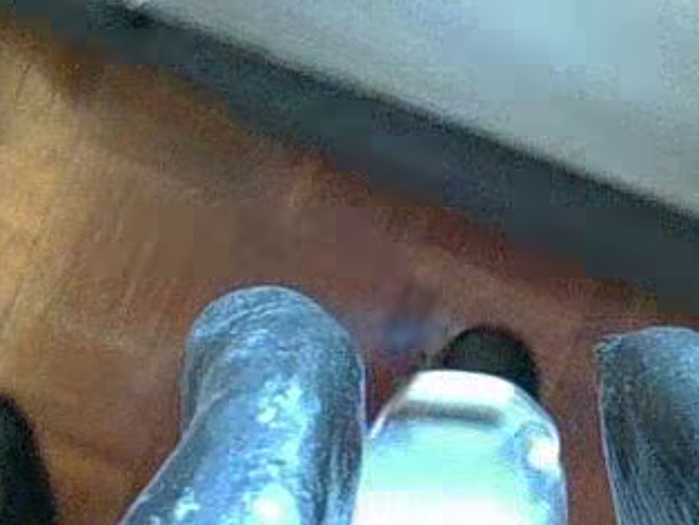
Is point (290, 434) in excess of 10 cm from the lens? Write 1 for yes and 0 for no.
0
I wonder if point (72, 190) is further away from the camera than point (648, 408). Write 1 for yes and 0 for no.
1
Estimate how far from the lens point (517, 14) is.
27.7 cm
